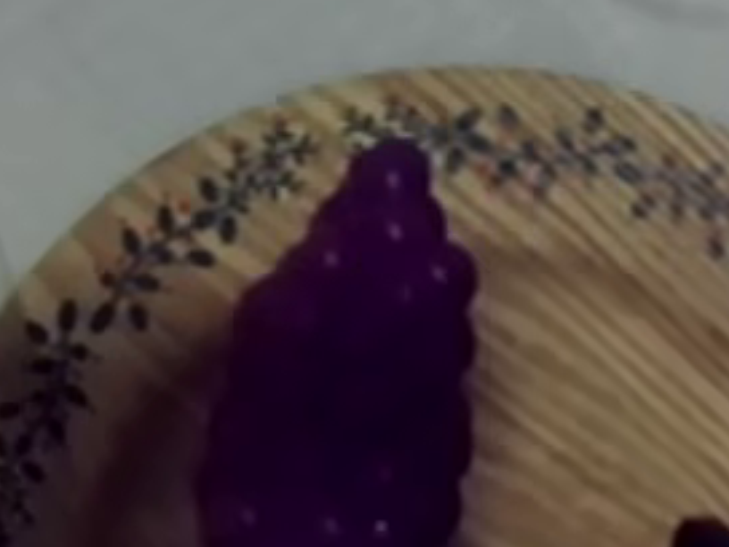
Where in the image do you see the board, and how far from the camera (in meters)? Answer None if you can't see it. [682, 376], 0.28 metres
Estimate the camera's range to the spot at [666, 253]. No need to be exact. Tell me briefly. Estimated at 0.29 metres.
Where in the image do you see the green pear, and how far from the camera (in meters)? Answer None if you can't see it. None
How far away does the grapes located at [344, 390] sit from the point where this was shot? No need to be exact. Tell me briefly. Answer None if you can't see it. The camera is 0.29 metres from the grapes located at [344, 390].
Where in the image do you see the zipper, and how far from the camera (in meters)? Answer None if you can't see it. None
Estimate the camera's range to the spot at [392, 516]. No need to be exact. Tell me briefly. Somewhere near 0.29 metres.
